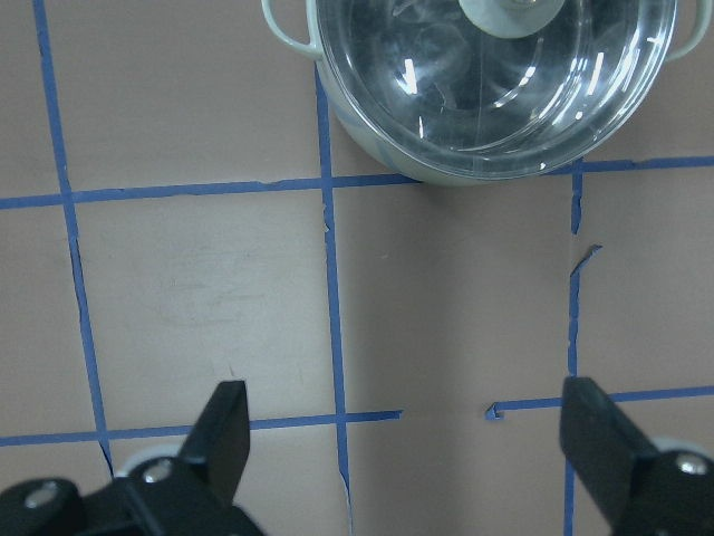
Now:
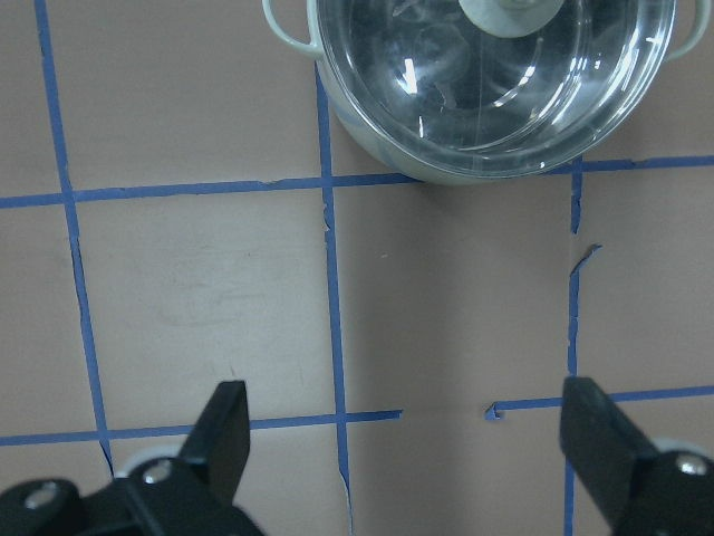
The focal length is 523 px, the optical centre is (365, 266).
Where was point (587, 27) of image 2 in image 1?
[588, 27]
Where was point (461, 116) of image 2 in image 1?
[461, 117]
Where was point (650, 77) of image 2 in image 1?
[651, 78]
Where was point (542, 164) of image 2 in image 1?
[543, 165]
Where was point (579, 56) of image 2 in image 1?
[580, 57]
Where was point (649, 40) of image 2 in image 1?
[650, 40]
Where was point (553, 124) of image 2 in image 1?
[554, 125]
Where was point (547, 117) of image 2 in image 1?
[547, 118]
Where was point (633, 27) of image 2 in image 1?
[633, 27]
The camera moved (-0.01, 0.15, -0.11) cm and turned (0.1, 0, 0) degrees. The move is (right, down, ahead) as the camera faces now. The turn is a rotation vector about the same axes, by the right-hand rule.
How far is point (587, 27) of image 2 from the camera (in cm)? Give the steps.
Same point in image 1: (588, 27)
Lens distortion: small
With the camera's turn undone = (588, 27) rotated by (-0.1, 0, 0) degrees = (588, 28)
Parallax in x = 588 - 587 = 1 px, too small to triangulate
Depth by eye ~ 40.5 cm
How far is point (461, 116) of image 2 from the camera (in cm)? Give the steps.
Same point in image 1: (461, 117)
Lens distortion: small
With the camera's turn undone = (461, 117) rotated by (-0.1, 0, 0) degrees = (461, 118)
Parallax in y = 118 - 116 = 2 px, too small to triangulate
Depth by eye ~ 44.4 cm
